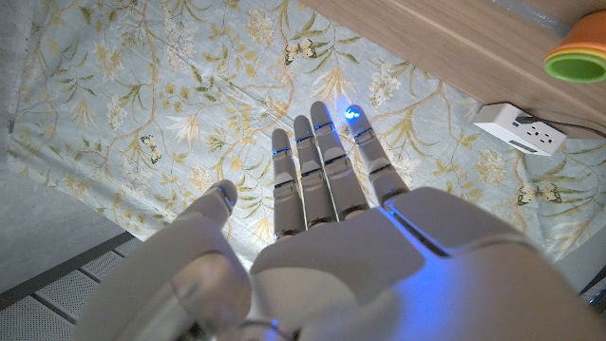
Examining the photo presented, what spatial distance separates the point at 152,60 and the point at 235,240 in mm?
552

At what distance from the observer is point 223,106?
0.61m

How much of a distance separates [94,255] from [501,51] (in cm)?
203.2

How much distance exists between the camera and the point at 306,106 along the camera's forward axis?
0.58m

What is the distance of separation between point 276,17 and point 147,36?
38.4 cm

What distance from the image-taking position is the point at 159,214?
68.8 centimetres

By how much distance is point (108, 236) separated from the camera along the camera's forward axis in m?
1.44

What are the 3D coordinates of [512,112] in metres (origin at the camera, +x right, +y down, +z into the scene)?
(0.437, -0.111, 0.456)

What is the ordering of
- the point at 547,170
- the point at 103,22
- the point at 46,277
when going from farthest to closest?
1. the point at 46,277
2. the point at 103,22
3. the point at 547,170

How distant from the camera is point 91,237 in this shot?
1.30 meters

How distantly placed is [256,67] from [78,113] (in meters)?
0.62

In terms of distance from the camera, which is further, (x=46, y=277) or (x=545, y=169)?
(x=46, y=277)

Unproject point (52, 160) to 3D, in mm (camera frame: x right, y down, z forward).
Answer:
(-873, -33, 719)

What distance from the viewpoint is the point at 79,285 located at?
1154 mm

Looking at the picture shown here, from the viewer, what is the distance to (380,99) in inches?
21.70

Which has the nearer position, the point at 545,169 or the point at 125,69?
the point at 545,169

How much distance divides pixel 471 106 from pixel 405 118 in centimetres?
15.4

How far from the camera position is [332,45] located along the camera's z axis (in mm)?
547

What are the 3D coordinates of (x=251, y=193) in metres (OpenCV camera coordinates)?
(-0.157, 0.064, 0.633)

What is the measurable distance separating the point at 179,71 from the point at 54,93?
18.35 inches

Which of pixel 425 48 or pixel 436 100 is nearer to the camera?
pixel 425 48

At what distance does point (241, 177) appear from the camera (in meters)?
0.63

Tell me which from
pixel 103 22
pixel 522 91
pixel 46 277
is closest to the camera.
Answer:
pixel 522 91
